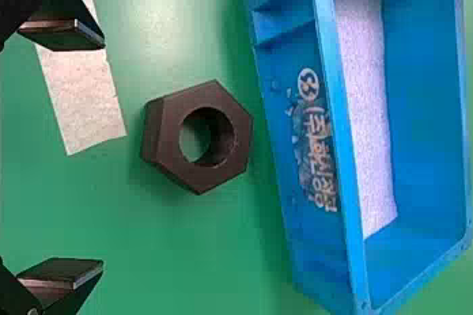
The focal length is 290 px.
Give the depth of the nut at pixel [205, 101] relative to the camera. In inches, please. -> 9.6 inches
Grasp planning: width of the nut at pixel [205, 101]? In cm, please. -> 9.9 centimetres
